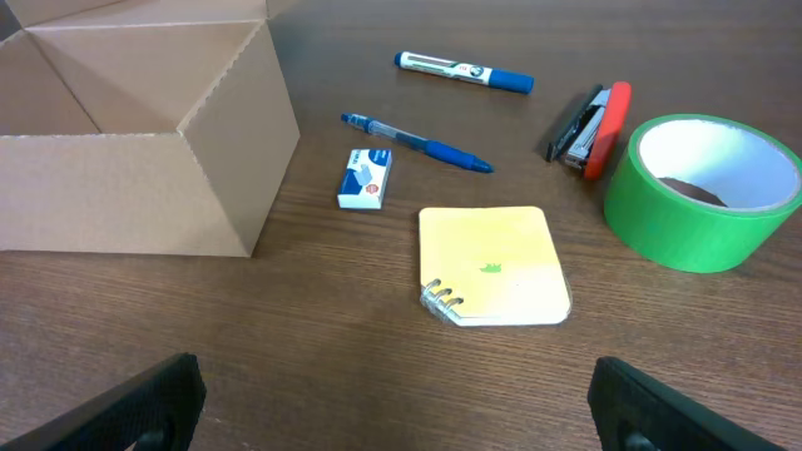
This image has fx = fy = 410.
Input: Camera-to-green tape roll at (x=694, y=150) range?
Output: 27.0 cm
Input: Estimate the sideways and vertical offset of the green tape roll at (x=694, y=150) from the gripper's line of sight.
Output: 19.8 cm to the right; 0.4 cm up
Input: The blue marker at (x=469, y=73), left of the hand or right of it?
Output: Right
Input: The blue pen at (x=435, y=149) — how far ahead of the fingertips along the approach axis?
Output: 24.2 cm
Input: gap between jaw tips and the yellow notepad at (x=489, y=254)?
Output: 16.1 cm
Input: How much approach distance remains between the fingertips and the blue marker at (x=469, y=73)?
Output: 33.7 cm
